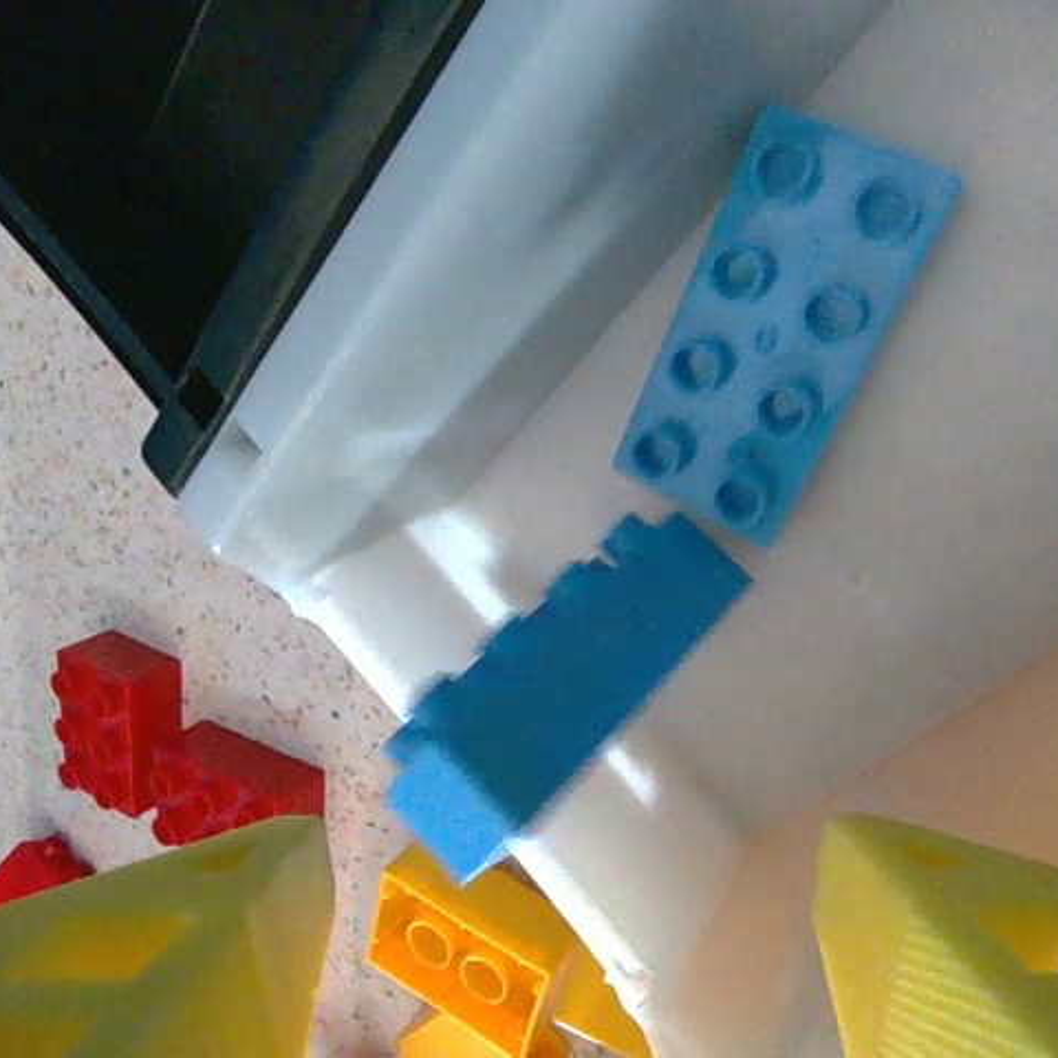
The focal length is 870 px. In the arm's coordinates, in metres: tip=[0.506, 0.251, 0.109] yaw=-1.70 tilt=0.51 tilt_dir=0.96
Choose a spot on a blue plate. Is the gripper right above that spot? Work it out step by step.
Blue plate: pixel (787, 320)
Spot straight below the gripper: (769, 621)
Offset right in the picture ≈ 0.005 m
Offset up in the picture ≈ 0.057 m
Picture right, in the arm's axes = (cos(yaw), sin(yaw)) = (cos(-1.70), sin(-1.70)) = (-0.129, -0.992)
Picture up, in the arm's axes = (-sin(yaw), cos(yaw)) = (0.992, -0.129)
Move = offset right · picture right + offset up · picture up = 0.005 · (-0.129, -0.992) + 0.057 · (0.992, -0.129) = (0.056, -0.012) m
New position = tip + move = (0.506, 0.251) + (0.056, -0.012) = (0.562, 0.239) m
Length of the move = √(0.056² + (-0.012)²) = 0.057 m
Lined up (within 0.02 m)? 0.057 ≥ 0.02, so no
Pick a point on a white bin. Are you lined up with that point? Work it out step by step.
White bin: pixel (997, 508)
Spot straight below the gripper: (769, 621)
Offset right in the picture ≈ 0.038 m
Offset up in the picture ≈ 0.026 m
Picture right, in the arm's axes = (cos(yaw), sin(yaw)) = (cos(-1.70), sin(-1.70)) = (-0.129, -0.992)
Picture up, in the arm's axes = (-sin(yaw), cos(yaw)) = (0.992, -0.129)
Move = offset right · picture right + offset up · picture up = 0.038 · (-0.129, -0.992) + 0.026 · (0.992, -0.129) = (0.021, -0.041) m
New position = tip + move = (0.506, 0.251) + (0.021, -0.041) = (0.527, 0.210) m
Length of the move = √(0.021² + (-0.041)²) = 0.046 m
Lined up (within 0.02 m)? 0.046 ≥ 0.02, so no
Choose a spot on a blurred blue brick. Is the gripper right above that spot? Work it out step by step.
Blurred blue brick: pixel (567, 688)
Spot straight below the gripper: (769, 621)
Offset right in the picture ≈ -0.018 m
Offset up in the picture ≈ 0.004 m
Picture right, in the arm's axes = (cos(yaw), sin(yaw)) = (cos(-1.70), sin(-1.70)) = (-0.129, -0.992)
Picture up, in the arm's axes = (-sin(yaw), cos(yaw)) = (0.992, -0.129)
Move = offset right · picture right + offset up · picture up = -0.018 · (-0.129, -0.992) + 0.004 · (0.992, -0.129) = (0.006, 0.017) m
New position = tip + move = (0.506, 0.251) + (0.006, 0.017) = (0.512, 0.268) m
Length of the move = √(0.006² + 0.017²) = 0.018 m
Lined up (within 0.02 m)? 0.018 < 0.02, so yes
